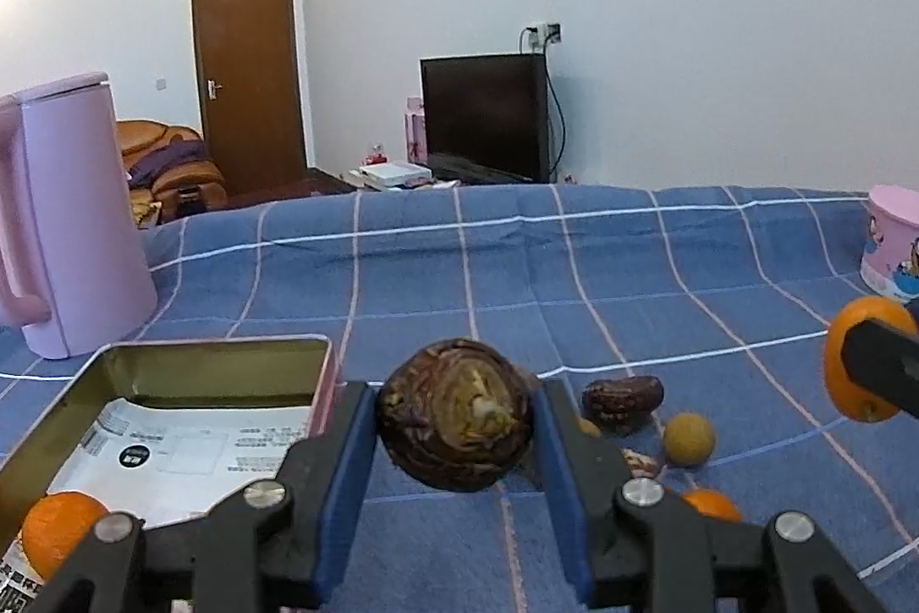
Prompt: Bucketing x into two bins where bin 0 is the left half, which does the little yellow-green fruit at (x=689, y=441) fall in, column 1 or column 0?
Response: Column 1.

Prompt: Would the test x > width / 2 evaluate to true for the brown oblong fruit at (x=621, y=401)?
Response: Yes.

Prompt: A curtain drawn sideways across the camera's view hides the lilac kettle sooner than the brown oblong fruit at (x=621, y=401). Was it drawn from the left or right?
Response: Left.

Prompt: Rotating the picture 90 degrees counterclockwise, which would sit farther left, the lilac kettle or the brown wrinkled fruit at (x=456, y=418)?
Response: The lilac kettle.

Prompt: A lid slides in horizontally and hides the brown wrinkled fruit at (x=456, y=418) only after hiding the little yellow-green fruit at (x=689, y=441). From which side of the image does it enter: left or right?
Response: Right.

Prompt: If the lilac kettle slid into the brown wrinkled fruit at (x=456, y=418), which way would the brown wrinkled fruit at (x=456, y=418) get knocked from the camera's view, left or right?
Response: Right.

